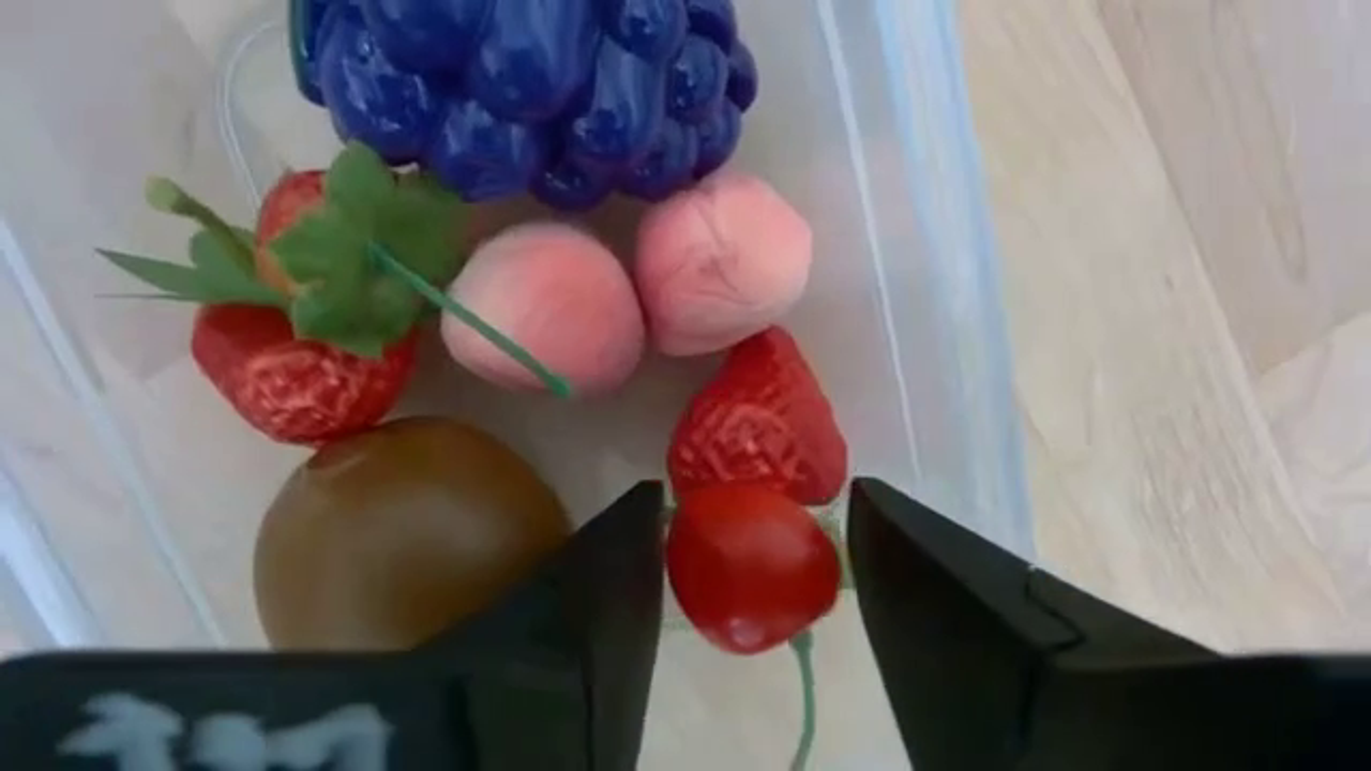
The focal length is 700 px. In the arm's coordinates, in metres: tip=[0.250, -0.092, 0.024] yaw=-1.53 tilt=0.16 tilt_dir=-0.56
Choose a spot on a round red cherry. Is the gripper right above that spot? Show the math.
Round red cherry: at (750, 562)
Where the gripper would land: (754, 508)
Gap right in the image ≈ -0.003 m
Gap up in the image ≈ -0.002 m
Image right, in the arm's axes = (cos(yaw), sin(yaw)) = (cos(-1.53), sin(-1.53)) = (0.041, -0.999)
Image up, in the arm's axes = (-sin(yaw), cos(yaw)) = (0.999, 0.041)
Move = gap right × image right + gap up × image up = -0.003 × (0.041, -0.999) + (-0.002) × (0.999, 0.041) = (-0.002, 0.003) m
Target = tip + move = (0.250, -0.092) + (-0.002, 0.003) = (0.248, -0.089) m
Distance to move = √((-0.002)² + 0.003²) = 0.004 m
Lined up (within 0.02 m)? 0.004 < 0.02, so yes
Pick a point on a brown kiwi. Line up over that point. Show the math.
Brown kiwi: at (410, 538)
Where the gripper would land: (754, 508)
Gap right in the image ≈ -0.050 m
Gap up in the image ≈ 0.000 m
Image right, in the arm's axes = (cos(yaw), sin(yaw)) = (cos(-1.53), sin(-1.53)) = (0.041, -0.999)
Image up, in the arm's axes = (-sin(yaw), cos(yaw)) = (0.999, 0.041)
Move = gap right × image right + gap up × image up = -0.050 × (0.041, -0.999) + 0.000 × (0.999, 0.041) = (-0.002, 0.050) m
Target = tip + move = (0.250, -0.092) + (-0.002, 0.050) = (0.248, -0.042) m
Distance to move = √((-0.002)² + 0.050²) = 0.050 m
Lined up to begin with (within 0.02 m)? 0.050 ≥ 0.02, so no
